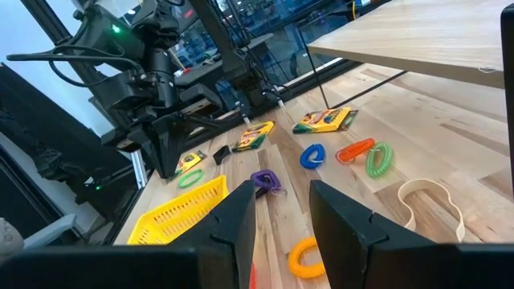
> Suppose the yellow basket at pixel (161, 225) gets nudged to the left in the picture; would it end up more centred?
no
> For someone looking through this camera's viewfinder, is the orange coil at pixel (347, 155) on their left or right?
right
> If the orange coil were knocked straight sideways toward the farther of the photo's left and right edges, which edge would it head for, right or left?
left
